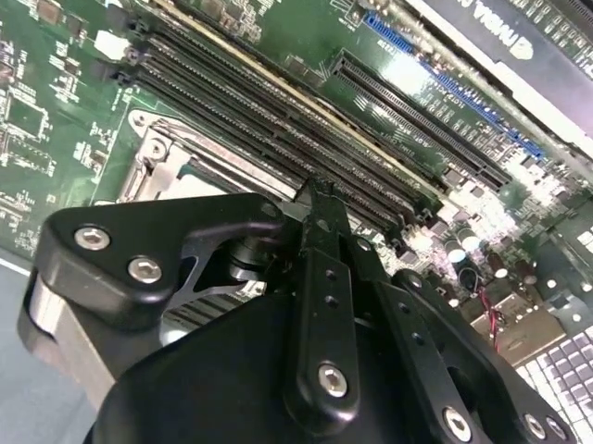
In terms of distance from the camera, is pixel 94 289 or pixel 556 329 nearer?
pixel 94 289

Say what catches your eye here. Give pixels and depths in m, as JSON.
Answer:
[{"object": "point", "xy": [320, 199], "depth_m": 0.139}]

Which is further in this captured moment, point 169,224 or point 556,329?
point 556,329

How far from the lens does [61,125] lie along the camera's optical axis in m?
0.17

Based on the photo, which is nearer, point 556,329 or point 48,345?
point 48,345

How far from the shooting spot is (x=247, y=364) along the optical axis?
66 millimetres

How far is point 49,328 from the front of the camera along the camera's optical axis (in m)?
0.07

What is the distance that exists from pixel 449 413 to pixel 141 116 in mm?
157

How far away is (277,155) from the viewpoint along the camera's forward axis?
0.16 meters

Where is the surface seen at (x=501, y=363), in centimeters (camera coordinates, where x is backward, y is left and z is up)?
(-9.2, -5.3, -3.7)

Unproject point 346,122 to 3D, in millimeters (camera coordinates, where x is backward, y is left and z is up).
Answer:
(-154, -22, 41)

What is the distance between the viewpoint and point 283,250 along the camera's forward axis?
0.365 ft

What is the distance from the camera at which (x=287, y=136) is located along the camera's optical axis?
0.16 meters

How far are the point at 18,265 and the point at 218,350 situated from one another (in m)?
0.20

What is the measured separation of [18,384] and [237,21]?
0.19 m

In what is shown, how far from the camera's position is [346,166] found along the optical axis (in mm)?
165

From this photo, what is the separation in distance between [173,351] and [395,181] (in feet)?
0.42

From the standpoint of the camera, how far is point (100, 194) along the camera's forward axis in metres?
0.18
